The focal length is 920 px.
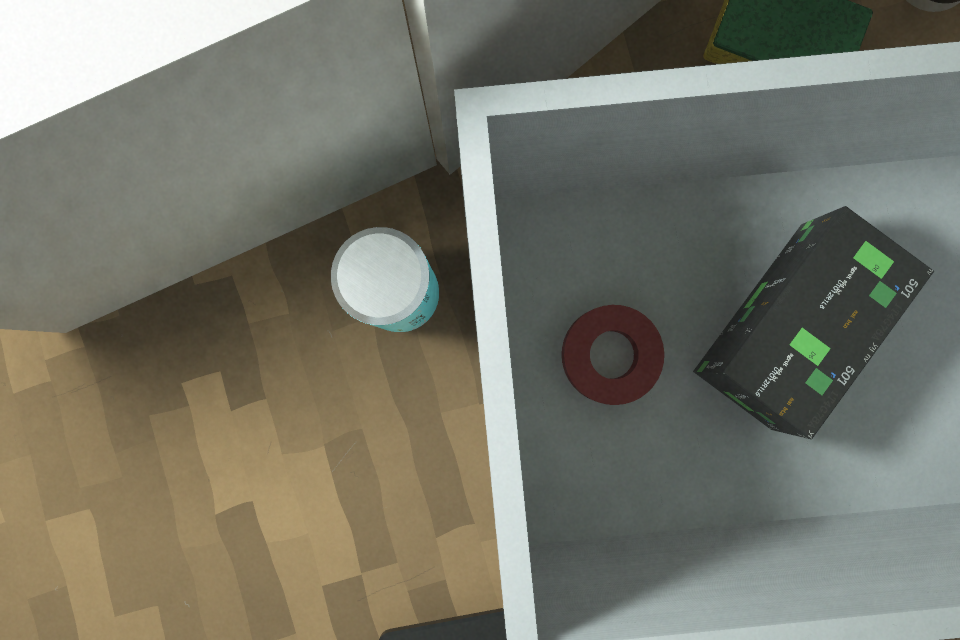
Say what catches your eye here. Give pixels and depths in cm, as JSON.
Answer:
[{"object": "can", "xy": [384, 280], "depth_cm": 48.9}, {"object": "sponge", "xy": [786, 29], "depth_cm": 59.8}]

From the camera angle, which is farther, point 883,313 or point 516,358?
point 516,358

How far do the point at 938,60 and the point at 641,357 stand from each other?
25.7 centimetres

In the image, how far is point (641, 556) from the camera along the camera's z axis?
54.8cm

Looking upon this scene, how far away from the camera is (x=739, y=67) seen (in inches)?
16.04

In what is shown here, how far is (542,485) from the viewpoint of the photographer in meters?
0.61

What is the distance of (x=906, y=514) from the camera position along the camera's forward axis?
0.59m

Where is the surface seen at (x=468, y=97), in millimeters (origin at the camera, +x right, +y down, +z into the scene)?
(-5, -99, 407)

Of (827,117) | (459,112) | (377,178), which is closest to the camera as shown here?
(459,112)

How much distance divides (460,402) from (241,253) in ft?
0.59

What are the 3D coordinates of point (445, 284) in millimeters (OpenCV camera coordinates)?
(-23, -24, 624)

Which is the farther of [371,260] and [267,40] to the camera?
[371,260]

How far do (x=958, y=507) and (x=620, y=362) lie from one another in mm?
239

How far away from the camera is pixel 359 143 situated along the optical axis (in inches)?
19.48

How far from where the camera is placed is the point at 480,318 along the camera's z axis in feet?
1.32

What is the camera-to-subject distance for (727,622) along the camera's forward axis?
406 mm

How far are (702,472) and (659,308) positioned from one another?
0.11 m

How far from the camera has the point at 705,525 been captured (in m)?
0.61
